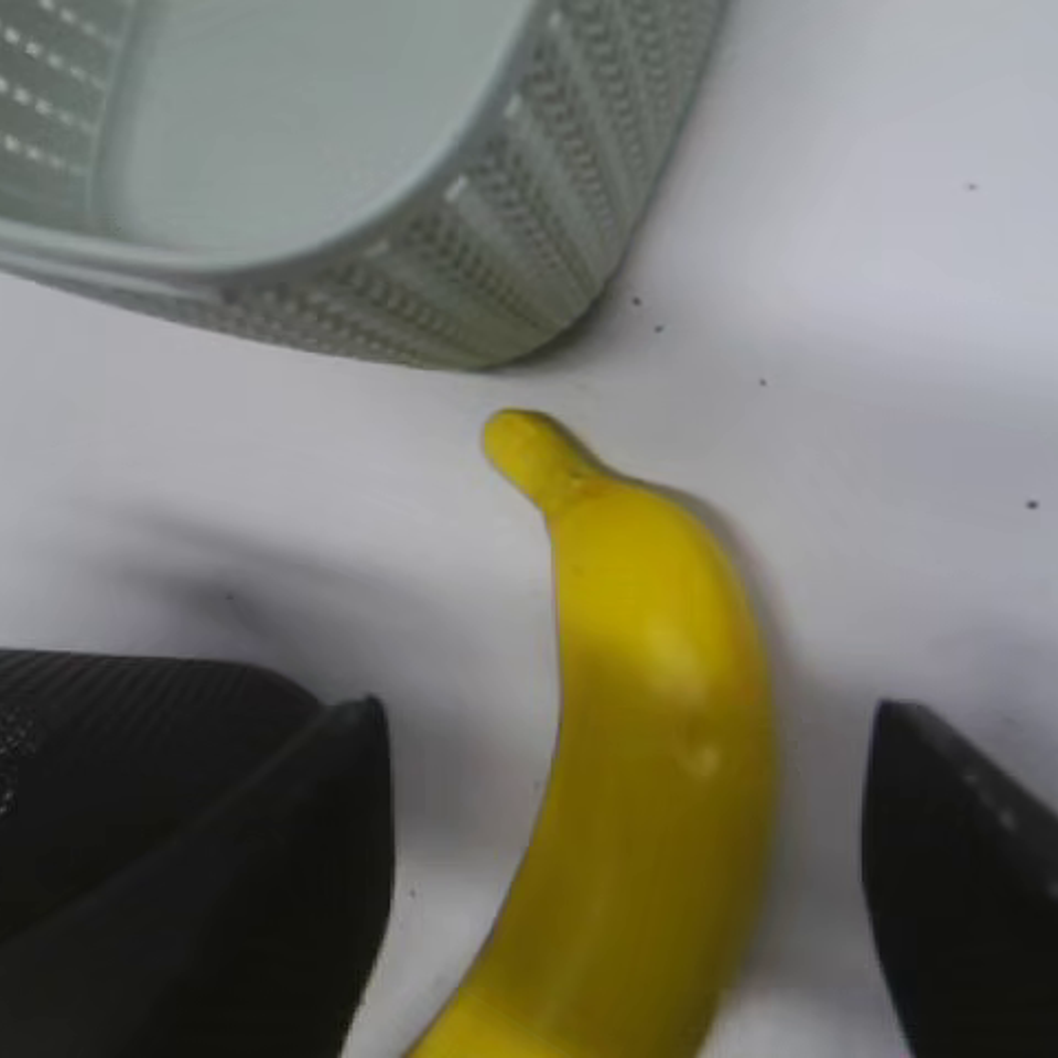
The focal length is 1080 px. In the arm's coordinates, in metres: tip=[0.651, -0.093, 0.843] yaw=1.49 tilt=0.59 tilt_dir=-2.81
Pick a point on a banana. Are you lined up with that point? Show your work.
Banana: pixel (616, 942)
Going straight down, the gripper lands at: (696, 774)
Error right in the image ≈ -0.012 m
Error up in the image ≈ -0.024 m
Image right, in the arm's axes = (cos(yaw), sin(yaw)) = (cos(1.49), sin(1.49)) = (0.081, 0.997)
Image up, in the arm's axes = (-sin(yaw), cos(yaw)) = (-0.997, 0.081)
Move = error right * image right + error up * image up = -0.012 * (0.081, 0.997) + (-0.024) * (-0.997, 0.081) = (0.023, -0.014) m
Goal = tip + move = (0.651, -0.093) + (0.023, -0.014) = (0.674, -0.107) m
Length of the move = sqrt(0.023^2 + (-0.014)^2) = 0.027 m
Lined up (within 0.02 m)? 0.027 >= 0.02, so no
